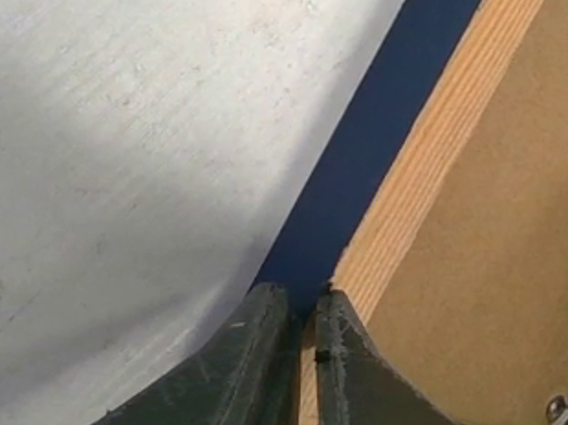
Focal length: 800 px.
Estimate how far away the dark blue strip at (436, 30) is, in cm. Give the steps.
True span ≈ 1.3 cm
Opposite edges: (399, 10), (457, 42)
Span in the image = sqrt((457 - 399)^2 + (42 - 10)^2) = 66 px
Distance from the camera = focal length * true span / span in the image = 800 * 1.3 / 66 = 15.8 cm
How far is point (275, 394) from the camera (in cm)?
11.4
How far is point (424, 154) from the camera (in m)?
0.16
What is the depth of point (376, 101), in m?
0.16
